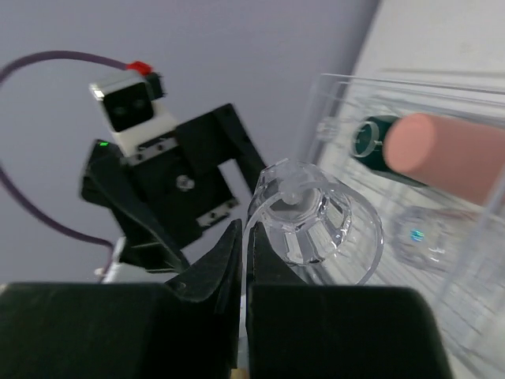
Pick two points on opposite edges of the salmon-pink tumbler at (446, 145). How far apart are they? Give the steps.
Real span ≈ 6.7 cm
Edges: (431, 185), (457, 119)
Span in the image = √((457 − 431)² + (185 − 119)²) = 71 px
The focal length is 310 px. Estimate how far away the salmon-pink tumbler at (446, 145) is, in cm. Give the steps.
Depth = focal length × real span ÷ span in the image = 310 × 6.7 ÷ 71 = 29.3 cm
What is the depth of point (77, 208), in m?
0.693
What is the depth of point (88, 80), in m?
0.599
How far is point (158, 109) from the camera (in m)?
0.289
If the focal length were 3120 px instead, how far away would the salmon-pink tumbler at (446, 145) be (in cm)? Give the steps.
Depth = focal length × real span ÷ span in the image = 3120 × 6.7 ÷ 71 = 294.4 cm
